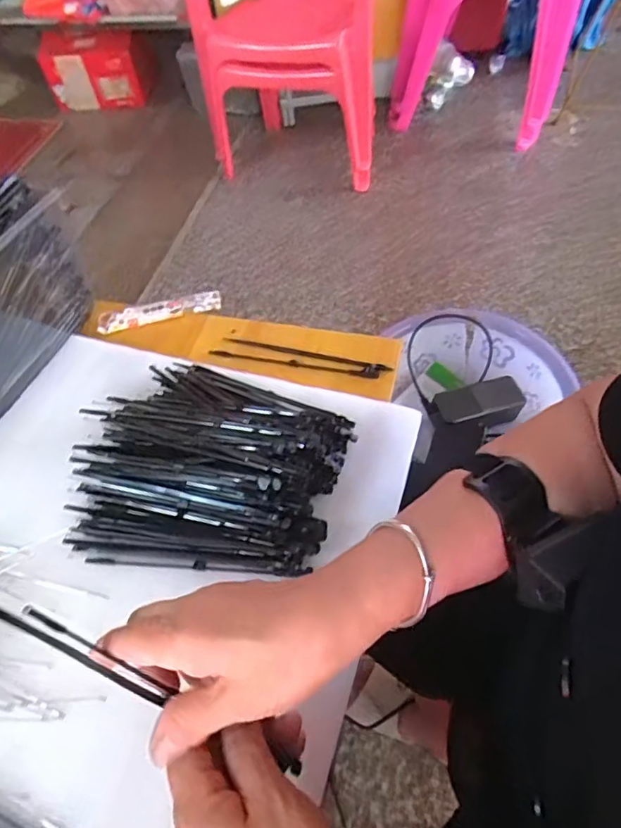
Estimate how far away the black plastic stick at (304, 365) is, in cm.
53.4
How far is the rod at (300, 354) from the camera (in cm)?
53.8
